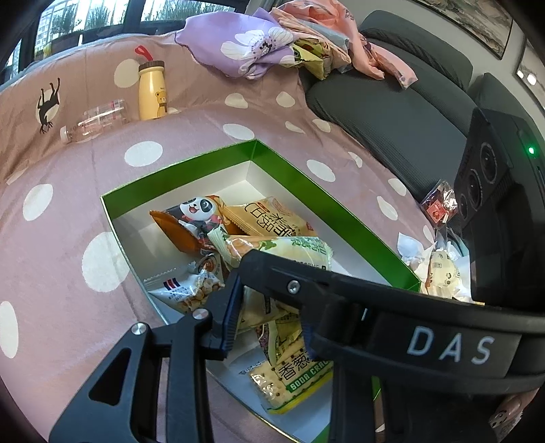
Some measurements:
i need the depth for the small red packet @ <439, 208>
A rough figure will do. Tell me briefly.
Depth: 18 inches.
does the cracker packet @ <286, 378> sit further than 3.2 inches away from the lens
Yes
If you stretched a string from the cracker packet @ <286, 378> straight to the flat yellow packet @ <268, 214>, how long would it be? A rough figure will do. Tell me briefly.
Just about 6 inches.
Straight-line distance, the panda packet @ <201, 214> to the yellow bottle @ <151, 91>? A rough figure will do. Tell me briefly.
~14 inches
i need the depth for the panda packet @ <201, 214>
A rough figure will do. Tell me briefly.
Roughly 7 inches.
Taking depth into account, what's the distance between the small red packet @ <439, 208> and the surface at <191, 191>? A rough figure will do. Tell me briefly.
About 25 inches, straight-line.
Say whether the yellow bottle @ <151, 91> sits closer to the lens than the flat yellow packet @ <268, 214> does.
No
